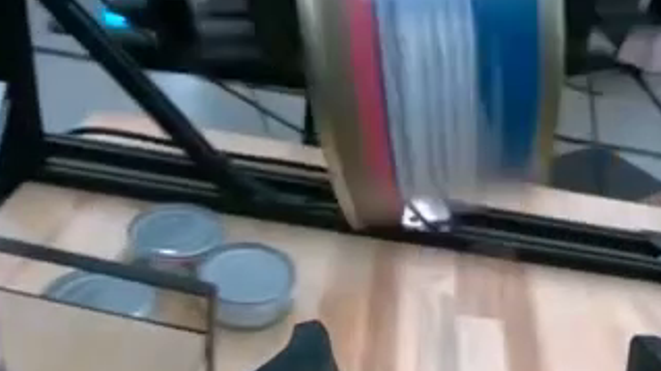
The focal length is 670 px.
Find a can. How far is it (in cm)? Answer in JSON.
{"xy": [175, 231], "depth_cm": 60.9}
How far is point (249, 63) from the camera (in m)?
0.229
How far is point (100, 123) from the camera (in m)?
0.781
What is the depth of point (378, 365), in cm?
57.5
